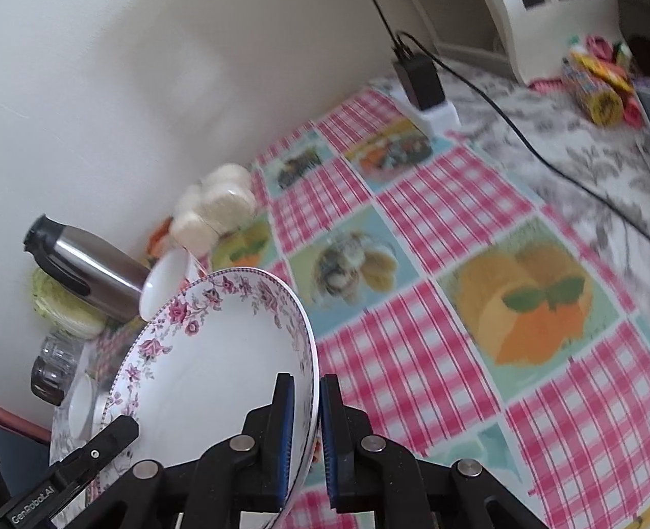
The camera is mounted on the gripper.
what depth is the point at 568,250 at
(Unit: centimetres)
around 20.0 centimetres
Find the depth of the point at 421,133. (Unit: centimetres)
around 37.0 centimetres
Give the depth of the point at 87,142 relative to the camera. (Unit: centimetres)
around 46.4 centimetres
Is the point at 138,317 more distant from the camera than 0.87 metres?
no
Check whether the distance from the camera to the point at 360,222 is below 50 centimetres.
yes
